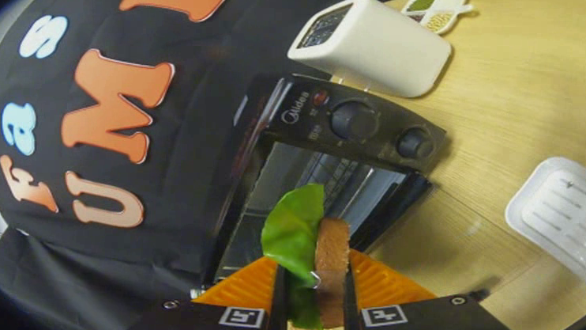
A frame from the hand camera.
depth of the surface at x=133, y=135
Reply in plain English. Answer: I'd estimate 66.0 centimeters.
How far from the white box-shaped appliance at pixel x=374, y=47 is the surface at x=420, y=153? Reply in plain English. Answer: About 15.3 centimeters, straight-line.
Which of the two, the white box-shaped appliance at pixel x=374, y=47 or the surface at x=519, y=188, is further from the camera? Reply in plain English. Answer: The white box-shaped appliance at pixel x=374, y=47 is the more distant one.
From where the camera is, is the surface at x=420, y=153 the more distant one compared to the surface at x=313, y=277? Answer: yes
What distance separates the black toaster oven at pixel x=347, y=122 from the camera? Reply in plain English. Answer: Approximately 19.9 centimeters.
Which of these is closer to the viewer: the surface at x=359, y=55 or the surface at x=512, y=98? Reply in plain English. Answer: I'd say the surface at x=512, y=98.
